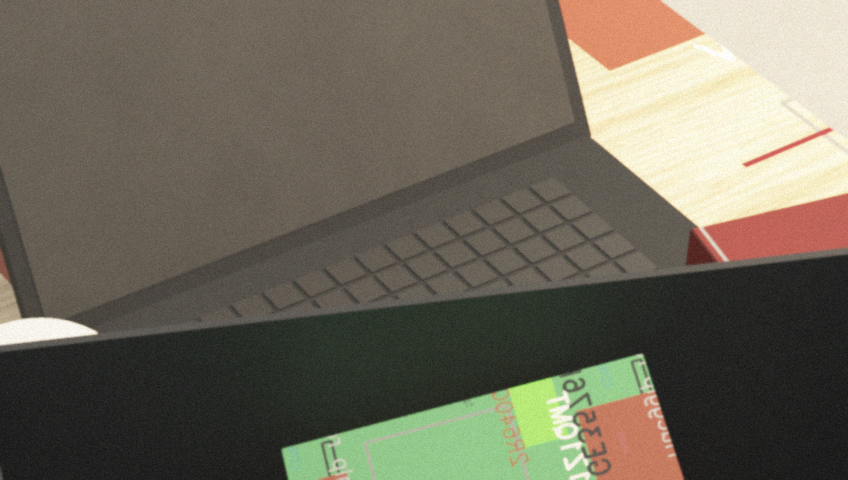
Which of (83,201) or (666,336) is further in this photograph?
(83,201)

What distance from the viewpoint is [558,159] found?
1538 mm

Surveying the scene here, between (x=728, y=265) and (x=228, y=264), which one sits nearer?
(x=728, y=265)

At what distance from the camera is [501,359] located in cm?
113.9

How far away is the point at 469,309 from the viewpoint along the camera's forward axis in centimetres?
111.8

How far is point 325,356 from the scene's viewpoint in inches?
43.94

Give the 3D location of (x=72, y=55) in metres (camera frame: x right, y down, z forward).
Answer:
(-0.175, -0.092, 1.393)

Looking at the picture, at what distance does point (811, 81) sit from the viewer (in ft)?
9.857

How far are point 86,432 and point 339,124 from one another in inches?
15.64

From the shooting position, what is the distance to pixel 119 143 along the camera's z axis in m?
1.410

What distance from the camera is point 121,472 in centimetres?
113.0

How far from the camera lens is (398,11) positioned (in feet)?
4.880

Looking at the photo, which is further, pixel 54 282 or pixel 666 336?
pixel 54 282

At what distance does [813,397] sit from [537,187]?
352mm

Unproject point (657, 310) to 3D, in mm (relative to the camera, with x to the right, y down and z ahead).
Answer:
(96, 29, 1141)

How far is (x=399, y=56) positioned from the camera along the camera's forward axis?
4.888 ft

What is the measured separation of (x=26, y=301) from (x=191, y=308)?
0.087m

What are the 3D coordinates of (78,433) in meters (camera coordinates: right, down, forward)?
(-0.138, 0.077, 1.112)

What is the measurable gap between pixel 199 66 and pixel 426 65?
0.136m

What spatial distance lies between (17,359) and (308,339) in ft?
0.378

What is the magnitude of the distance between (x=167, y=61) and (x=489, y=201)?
0.654 feet
